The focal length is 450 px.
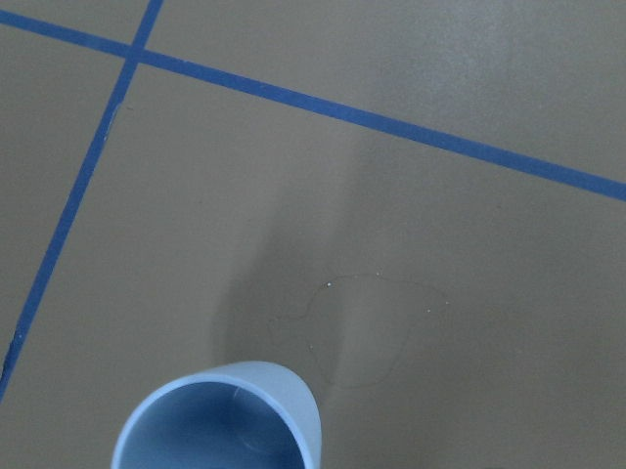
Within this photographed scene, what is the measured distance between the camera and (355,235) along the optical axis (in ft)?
0.915

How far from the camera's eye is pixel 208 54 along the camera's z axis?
0.306 meters

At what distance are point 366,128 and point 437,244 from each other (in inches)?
3.37

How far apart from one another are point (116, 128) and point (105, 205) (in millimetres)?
54

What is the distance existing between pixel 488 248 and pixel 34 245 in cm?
29.4

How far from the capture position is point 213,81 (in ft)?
0.992

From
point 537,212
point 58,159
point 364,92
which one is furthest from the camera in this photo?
point 58,159

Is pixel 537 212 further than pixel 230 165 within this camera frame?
No

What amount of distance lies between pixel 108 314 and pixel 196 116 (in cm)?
14.2

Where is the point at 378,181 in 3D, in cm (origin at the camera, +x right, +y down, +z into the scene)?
(4.0, -3.2, 28.1)

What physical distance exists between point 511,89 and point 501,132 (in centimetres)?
2.8

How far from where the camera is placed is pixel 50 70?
319 mm

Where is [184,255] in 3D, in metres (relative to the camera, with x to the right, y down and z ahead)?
(-0.083, 0.015, 0.290)

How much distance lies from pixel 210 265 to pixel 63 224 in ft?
0.350

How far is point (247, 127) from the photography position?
0.296m

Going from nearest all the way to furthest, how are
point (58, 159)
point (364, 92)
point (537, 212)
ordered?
1. point (537, 212)
2. point (364, 92)
3. point (58, 159)

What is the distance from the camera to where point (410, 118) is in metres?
0.284

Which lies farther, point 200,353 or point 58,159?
point 58,159

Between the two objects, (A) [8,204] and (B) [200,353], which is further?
(A) [8,204]

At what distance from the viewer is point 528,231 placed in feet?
0.876

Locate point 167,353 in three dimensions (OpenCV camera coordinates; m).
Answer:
(-0.092, 0.076, 0.284)

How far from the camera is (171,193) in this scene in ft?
0.973

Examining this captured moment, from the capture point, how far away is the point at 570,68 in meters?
0.275
